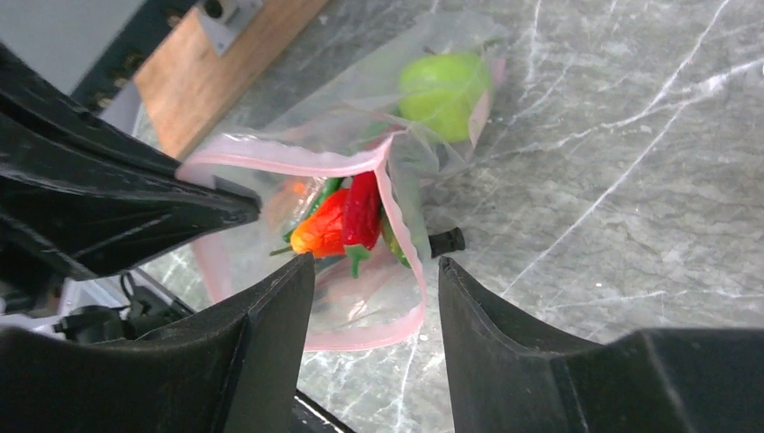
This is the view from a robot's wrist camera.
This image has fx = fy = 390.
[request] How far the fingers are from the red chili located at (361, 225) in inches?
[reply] 6 inches
